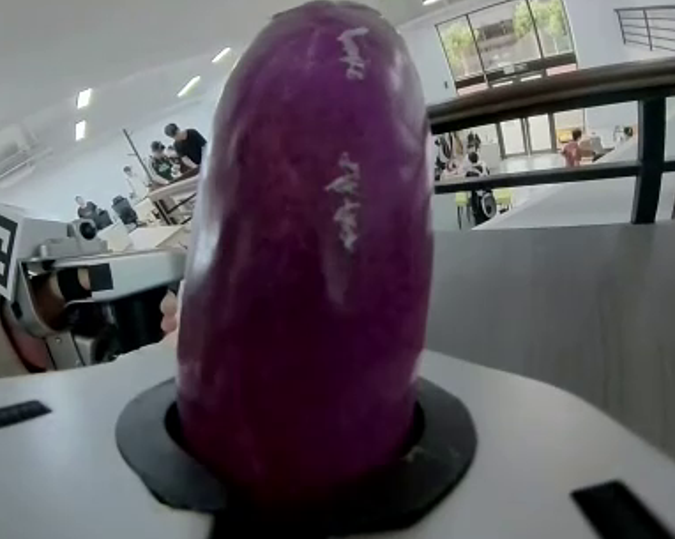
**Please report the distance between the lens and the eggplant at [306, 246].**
56 mm

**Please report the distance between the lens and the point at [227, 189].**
55 mm

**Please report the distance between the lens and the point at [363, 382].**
64 mm

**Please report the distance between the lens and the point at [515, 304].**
405 mm

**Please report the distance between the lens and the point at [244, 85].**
51 mm

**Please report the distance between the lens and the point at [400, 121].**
58 mm

